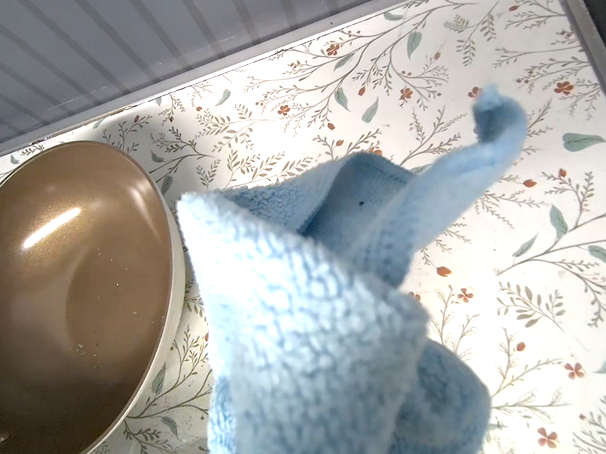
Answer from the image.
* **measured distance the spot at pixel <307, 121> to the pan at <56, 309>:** 392 millimetres
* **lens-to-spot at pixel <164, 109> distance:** 443 millimetres
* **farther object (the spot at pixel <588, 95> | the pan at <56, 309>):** the pan at <56, 309>
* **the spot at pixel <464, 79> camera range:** 339 millimetres
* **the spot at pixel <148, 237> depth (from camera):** 375 millimetres
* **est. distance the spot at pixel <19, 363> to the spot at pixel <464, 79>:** 594 millimetres
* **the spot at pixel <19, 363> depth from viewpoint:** 360 millimetres
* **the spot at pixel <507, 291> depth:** 279 millimetres
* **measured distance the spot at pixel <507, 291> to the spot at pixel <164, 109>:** 465 millimetres
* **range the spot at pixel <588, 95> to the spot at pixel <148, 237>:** 484 millimetres
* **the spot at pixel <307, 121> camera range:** 377 millimetres
